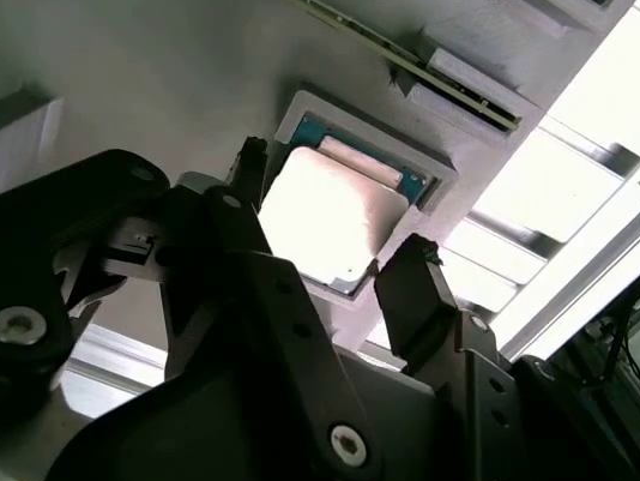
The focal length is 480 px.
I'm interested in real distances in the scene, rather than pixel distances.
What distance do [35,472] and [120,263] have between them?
0.181 feet

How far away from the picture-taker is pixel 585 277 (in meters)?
0.198

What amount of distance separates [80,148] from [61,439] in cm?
12.8

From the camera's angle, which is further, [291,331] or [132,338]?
[132,338]

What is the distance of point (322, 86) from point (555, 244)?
0.111m

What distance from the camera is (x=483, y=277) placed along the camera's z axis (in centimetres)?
19.8

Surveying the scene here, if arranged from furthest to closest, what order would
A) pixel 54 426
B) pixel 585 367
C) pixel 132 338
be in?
pixel 585 367 > pixel 132 338 > pixel 54 426

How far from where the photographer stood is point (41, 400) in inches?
2.40

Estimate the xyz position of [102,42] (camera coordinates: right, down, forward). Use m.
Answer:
(-0.067, -0.061, 0.144)

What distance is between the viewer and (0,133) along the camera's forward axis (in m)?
0.127

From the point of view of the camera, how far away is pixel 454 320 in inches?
4.71

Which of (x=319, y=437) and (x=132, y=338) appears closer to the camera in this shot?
(x=319, y=437)

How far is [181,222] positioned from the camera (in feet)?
0.353

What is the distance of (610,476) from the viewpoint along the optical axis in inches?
3.24

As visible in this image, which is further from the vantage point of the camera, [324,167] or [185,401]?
[324,167]

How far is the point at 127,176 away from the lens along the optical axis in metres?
0.100

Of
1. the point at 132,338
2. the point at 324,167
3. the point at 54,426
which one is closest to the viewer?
the point at 54,426

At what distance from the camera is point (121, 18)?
0.460 ft

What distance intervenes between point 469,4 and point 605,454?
119 mm

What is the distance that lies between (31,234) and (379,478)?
0.215 feet

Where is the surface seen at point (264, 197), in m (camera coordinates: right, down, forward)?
(-0.018, -0.014, 0.156)

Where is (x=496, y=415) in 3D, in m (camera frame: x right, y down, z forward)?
(0.032, 0.031, 0.086)

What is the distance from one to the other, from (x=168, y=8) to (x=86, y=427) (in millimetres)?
123
